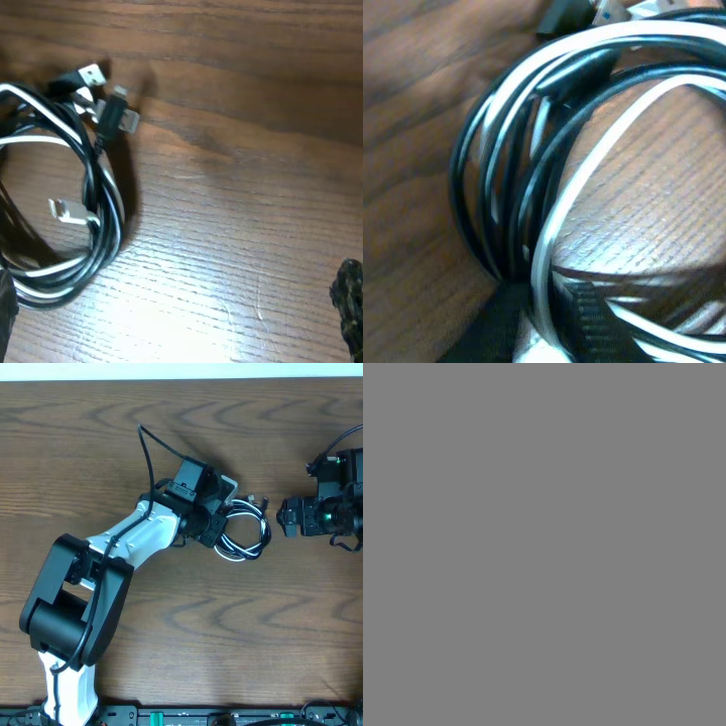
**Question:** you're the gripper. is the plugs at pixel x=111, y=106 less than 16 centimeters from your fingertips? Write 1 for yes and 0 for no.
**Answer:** 1

